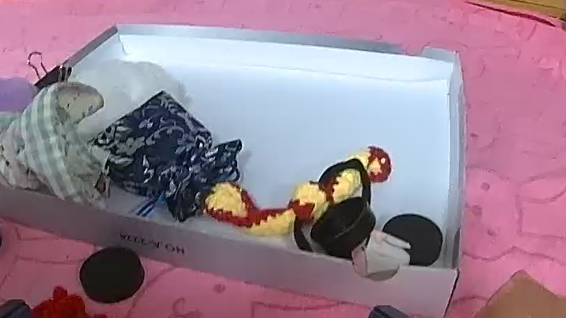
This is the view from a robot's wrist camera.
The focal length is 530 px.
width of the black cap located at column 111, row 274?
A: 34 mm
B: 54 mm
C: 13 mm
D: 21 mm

A

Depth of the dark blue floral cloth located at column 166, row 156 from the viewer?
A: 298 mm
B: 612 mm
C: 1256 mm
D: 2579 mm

A

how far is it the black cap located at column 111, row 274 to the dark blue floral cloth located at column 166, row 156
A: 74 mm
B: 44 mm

A

